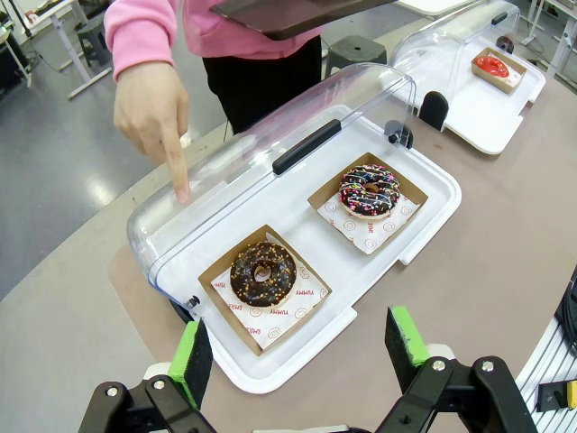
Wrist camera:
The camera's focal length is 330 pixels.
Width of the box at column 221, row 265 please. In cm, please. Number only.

13.7

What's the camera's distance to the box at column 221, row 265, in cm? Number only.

46.2

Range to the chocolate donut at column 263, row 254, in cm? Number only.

44.3

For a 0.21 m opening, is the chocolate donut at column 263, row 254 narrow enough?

yes

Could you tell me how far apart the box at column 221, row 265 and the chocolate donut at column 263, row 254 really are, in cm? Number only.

6.9

